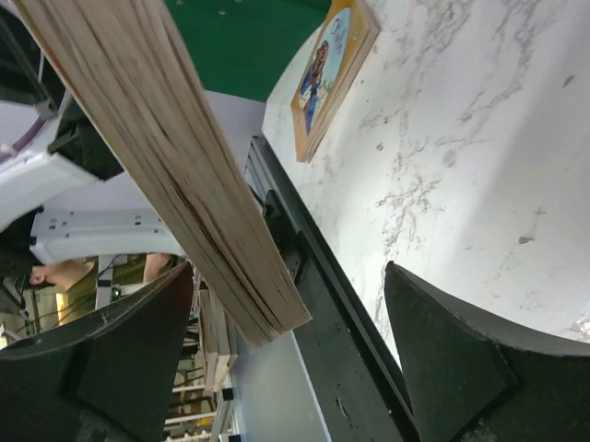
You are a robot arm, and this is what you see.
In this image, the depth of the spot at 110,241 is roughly 470 mm.
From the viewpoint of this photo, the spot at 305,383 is 470 mm away.
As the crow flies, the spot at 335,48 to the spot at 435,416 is 422 mm.
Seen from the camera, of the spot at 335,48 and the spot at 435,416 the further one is the spot at 335,48.
